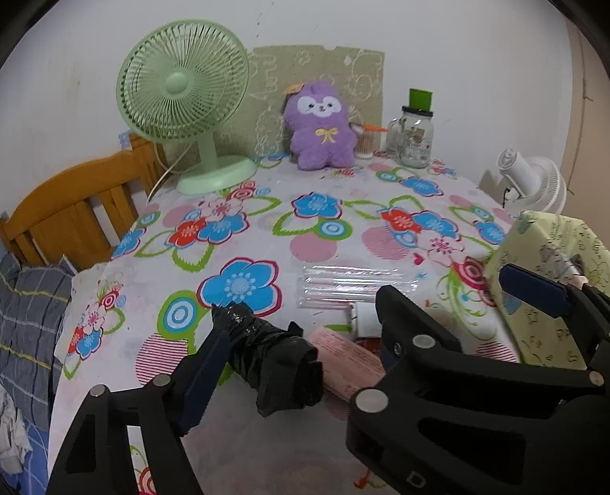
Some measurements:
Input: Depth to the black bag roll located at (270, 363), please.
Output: About 122 mm
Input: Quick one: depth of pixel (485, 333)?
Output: About 171 mm
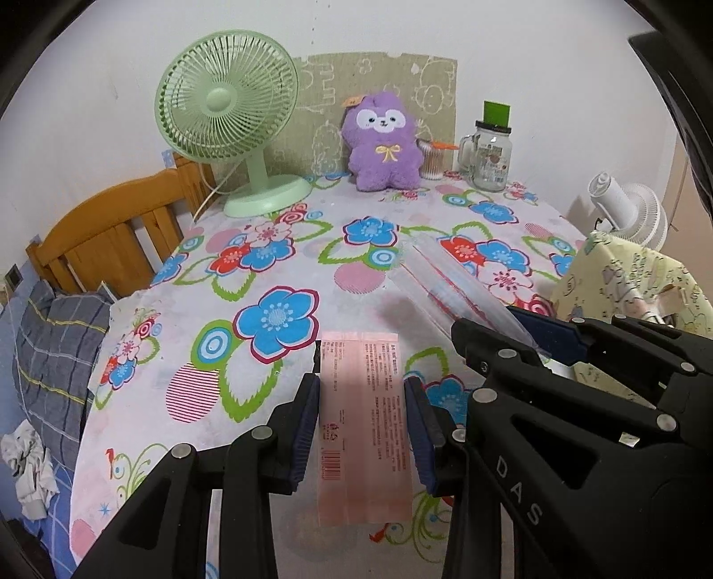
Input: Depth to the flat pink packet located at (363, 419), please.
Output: About 110 mm
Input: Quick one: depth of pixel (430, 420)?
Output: About 82 mm
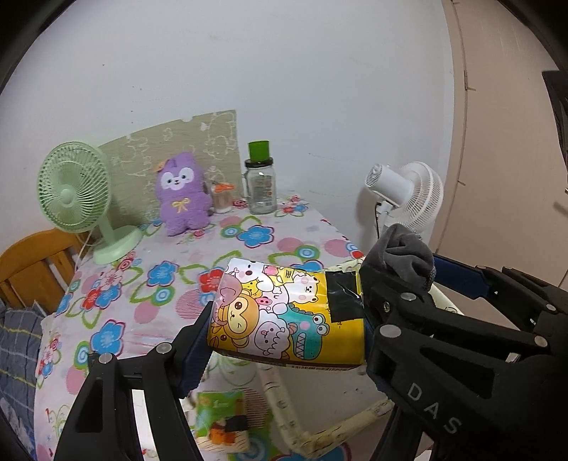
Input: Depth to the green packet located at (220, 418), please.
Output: About 162 mm
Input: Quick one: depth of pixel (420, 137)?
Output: About 764 mm
